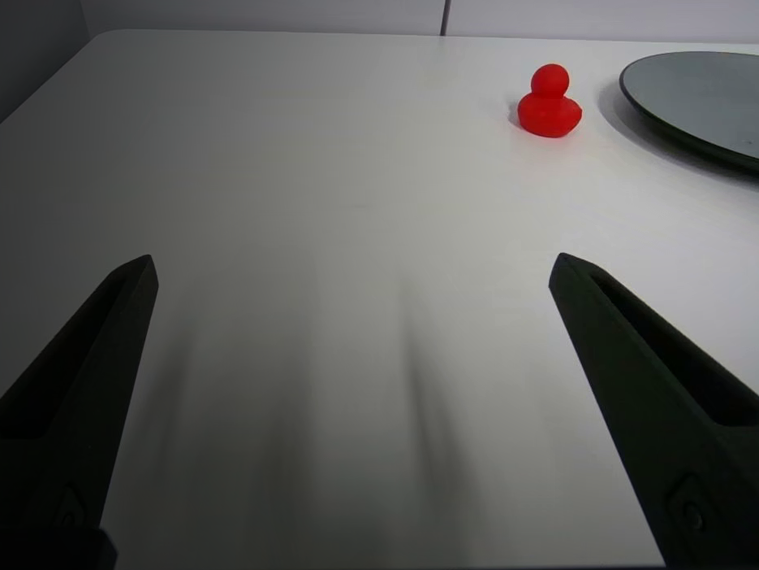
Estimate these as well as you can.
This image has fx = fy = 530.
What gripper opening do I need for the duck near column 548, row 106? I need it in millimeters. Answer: 42
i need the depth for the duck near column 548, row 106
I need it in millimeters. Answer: 382
